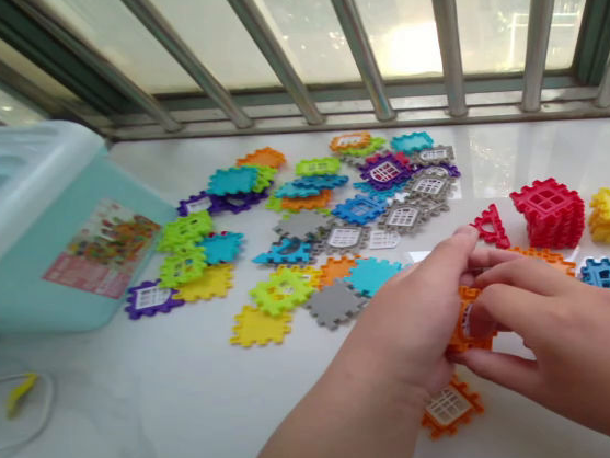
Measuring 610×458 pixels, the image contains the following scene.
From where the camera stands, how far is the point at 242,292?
1.316ft

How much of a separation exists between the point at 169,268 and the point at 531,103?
497 millimetres

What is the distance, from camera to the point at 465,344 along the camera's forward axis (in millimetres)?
181

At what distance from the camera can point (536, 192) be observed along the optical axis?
0.871 feet

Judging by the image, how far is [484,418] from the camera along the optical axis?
20.6cm

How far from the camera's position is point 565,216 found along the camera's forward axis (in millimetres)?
240

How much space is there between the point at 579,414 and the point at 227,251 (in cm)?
38.6

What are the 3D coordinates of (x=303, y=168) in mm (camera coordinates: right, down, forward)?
(4, -98, 497)

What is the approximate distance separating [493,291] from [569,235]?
0.174 metres

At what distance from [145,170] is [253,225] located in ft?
0.888

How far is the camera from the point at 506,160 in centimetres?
709.0

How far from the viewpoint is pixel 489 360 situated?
0.531 feet

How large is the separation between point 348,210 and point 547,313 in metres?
0.312

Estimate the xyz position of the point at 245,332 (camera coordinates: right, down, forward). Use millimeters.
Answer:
(-54, 127, 361)

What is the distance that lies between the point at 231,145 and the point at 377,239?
12.85 inches

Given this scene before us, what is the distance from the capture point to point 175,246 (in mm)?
471

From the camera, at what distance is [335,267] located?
1.217 feet

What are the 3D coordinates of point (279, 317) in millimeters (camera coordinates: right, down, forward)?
(-25, 109, 356)
